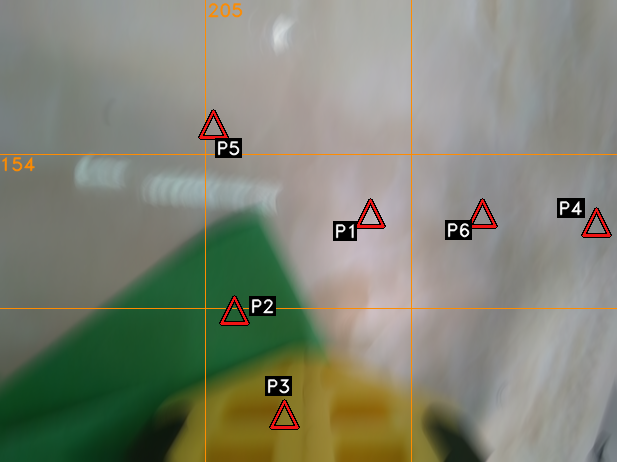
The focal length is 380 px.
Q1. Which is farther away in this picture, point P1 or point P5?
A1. point P1

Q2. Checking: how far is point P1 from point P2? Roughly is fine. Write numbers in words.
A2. four centimetres

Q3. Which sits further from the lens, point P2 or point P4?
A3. point P4

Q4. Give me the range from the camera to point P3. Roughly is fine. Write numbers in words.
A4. six centimetres

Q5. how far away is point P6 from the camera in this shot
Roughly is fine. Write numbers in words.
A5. fourteen centimetres

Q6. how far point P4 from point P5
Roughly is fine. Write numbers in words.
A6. twenty-eight centimetres

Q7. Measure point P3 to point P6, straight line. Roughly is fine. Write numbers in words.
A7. eleven centimetres

